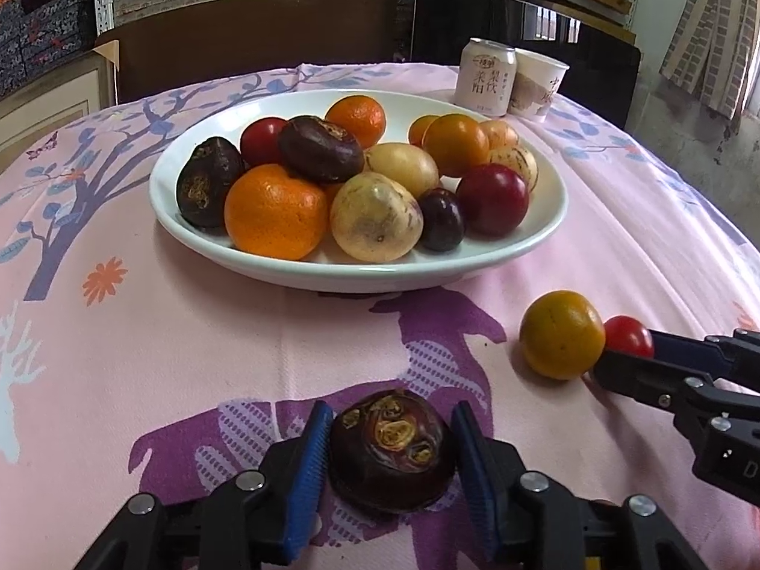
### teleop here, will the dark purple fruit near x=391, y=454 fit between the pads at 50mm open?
yes

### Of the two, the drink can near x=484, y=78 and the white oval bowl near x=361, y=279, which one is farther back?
the drink can

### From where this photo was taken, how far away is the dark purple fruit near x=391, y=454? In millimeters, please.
~99mm

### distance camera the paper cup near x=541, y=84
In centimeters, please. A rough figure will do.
~34cm

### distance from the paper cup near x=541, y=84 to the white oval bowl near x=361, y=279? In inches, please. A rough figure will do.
~15in

